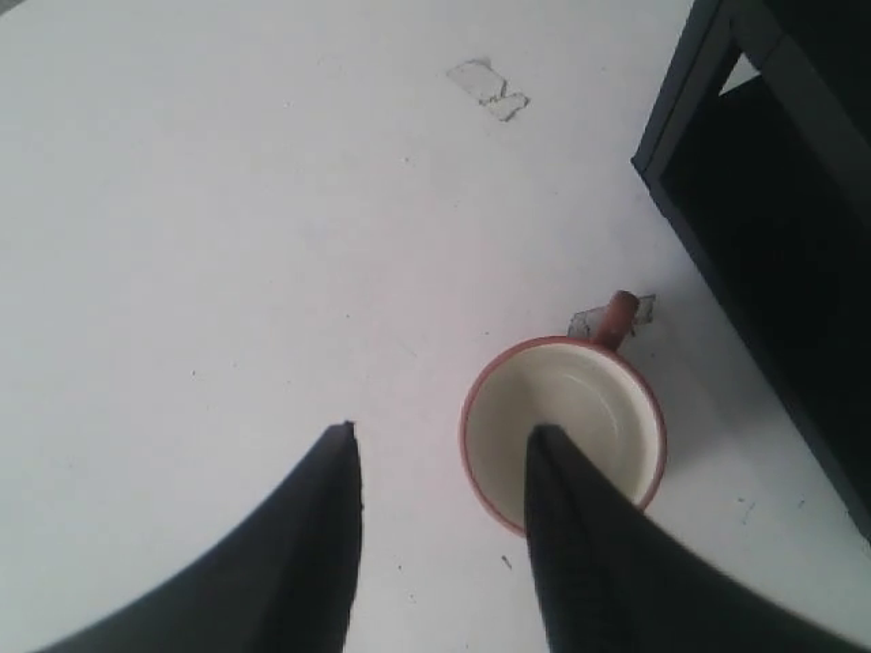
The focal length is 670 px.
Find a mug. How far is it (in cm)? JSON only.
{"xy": [584, 395], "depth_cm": 35.4}
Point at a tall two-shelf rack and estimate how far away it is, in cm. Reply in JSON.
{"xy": [777, 204], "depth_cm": 35.2}
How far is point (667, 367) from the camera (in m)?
0.355
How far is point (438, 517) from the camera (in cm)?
35.3
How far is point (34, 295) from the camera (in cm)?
41.9
